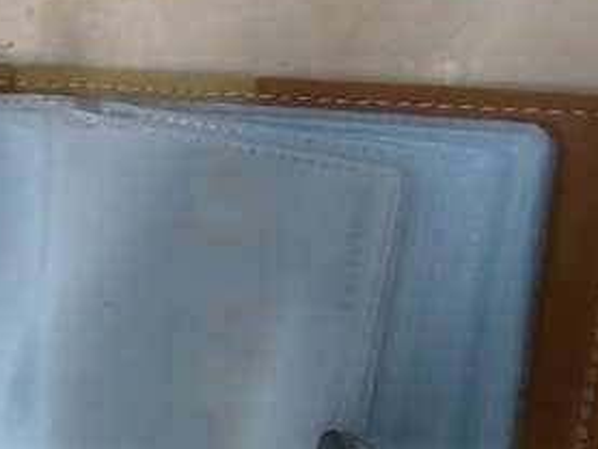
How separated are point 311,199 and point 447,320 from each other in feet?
0.090

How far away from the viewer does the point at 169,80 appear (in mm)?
158

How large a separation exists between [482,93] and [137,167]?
0.053 meters

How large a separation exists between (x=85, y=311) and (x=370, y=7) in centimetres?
6.6

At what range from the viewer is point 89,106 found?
15.0cm

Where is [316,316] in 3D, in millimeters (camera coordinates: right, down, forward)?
(2, 14, 147)

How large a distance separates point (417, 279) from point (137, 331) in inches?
1.79

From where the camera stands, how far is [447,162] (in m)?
0.141

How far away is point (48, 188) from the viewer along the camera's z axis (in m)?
0.151

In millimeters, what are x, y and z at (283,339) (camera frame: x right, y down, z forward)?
(-3, 18, 148)

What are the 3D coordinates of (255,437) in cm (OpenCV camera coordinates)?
(-0.7, 3.5, 15.1)

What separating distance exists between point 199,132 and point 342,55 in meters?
0.026

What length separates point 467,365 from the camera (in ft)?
0.480

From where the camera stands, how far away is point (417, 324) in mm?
146

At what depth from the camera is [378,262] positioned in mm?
144

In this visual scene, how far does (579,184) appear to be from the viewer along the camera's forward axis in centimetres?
14.3

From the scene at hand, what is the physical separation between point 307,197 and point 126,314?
0.036m

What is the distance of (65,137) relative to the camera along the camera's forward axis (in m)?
0.149
